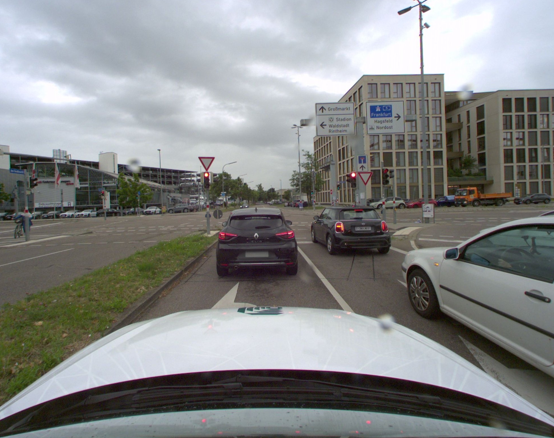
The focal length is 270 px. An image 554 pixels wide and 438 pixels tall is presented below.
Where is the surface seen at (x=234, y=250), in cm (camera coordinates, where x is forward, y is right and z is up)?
(548, -87, -61)

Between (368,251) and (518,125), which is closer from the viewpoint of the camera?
(368,251)

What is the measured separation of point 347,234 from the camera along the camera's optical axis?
781 centimetres

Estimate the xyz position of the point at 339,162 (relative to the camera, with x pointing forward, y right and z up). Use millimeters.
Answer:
(72793, 15912, 14744)

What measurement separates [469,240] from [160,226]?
2001cm

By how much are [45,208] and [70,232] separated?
53296 mm

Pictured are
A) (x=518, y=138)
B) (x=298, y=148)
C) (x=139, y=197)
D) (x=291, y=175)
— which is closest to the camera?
(x=139, y=197)

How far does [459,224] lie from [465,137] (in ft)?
217

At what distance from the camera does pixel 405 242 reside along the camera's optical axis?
10225mm

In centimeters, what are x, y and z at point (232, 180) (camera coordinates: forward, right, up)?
(5618, -965, 788)

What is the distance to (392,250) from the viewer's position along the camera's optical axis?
26.0ft

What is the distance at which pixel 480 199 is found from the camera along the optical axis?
39376 mm

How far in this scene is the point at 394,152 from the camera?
57.5 metres

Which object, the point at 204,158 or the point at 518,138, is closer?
the point at 204,158

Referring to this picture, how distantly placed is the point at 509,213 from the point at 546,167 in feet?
171

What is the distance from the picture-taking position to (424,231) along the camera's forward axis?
13512 mm

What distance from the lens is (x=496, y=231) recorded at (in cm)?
291

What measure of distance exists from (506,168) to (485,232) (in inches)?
2924

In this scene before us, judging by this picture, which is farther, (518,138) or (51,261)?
(518,138)

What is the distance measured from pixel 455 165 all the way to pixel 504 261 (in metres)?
83.0

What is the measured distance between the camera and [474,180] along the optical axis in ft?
203

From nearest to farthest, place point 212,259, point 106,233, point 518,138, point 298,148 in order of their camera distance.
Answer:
point 212,259
point 106,233
point 298,148
point 518,138

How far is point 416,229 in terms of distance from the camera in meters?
14.6
